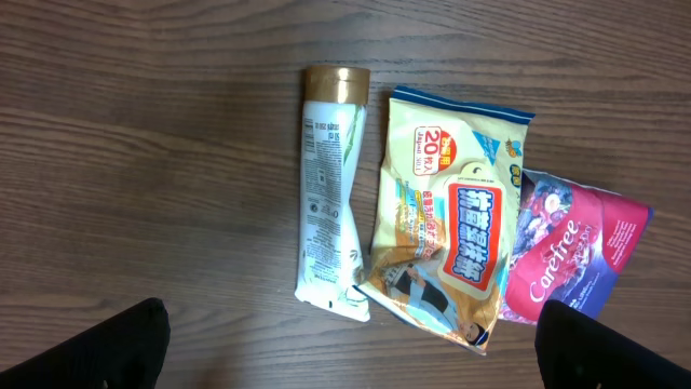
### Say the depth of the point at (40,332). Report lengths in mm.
323 millimeters

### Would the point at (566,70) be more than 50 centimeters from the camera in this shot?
no

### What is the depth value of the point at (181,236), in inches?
12.3 inches

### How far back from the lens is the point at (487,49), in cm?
29.5 centimeters

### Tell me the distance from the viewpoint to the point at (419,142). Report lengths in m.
0.280 meters

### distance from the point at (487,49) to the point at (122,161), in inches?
12.6 inches

